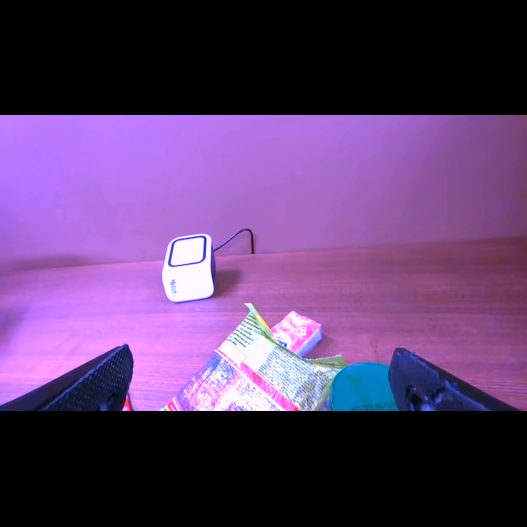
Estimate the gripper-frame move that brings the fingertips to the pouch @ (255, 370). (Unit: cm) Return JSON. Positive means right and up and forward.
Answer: {"right_cm": -0.6, "up_cm": -13.3, "forward_cm": 12.1}
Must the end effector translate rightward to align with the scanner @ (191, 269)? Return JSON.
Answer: {"answer": false}
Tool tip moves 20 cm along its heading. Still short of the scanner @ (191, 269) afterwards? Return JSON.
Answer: {"answer": true}
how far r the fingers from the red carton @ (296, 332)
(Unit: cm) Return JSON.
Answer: {"answer_cm": 25.1}
